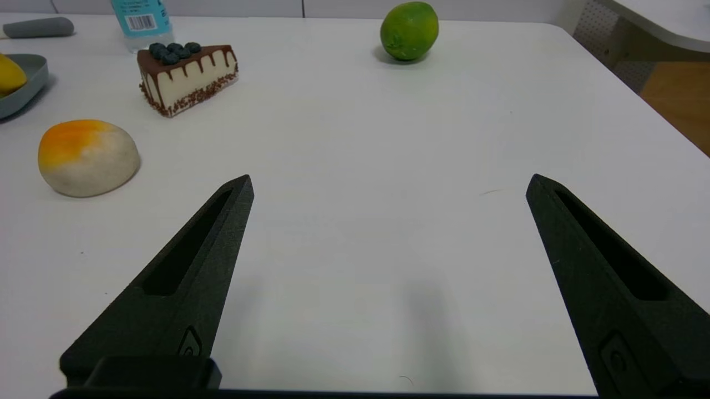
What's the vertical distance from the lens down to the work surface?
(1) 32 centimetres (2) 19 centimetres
(2)

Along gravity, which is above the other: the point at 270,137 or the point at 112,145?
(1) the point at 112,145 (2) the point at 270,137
(1)

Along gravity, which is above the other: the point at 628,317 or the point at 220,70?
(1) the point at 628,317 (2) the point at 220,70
(1)

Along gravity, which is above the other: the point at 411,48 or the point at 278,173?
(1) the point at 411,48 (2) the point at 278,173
(1)

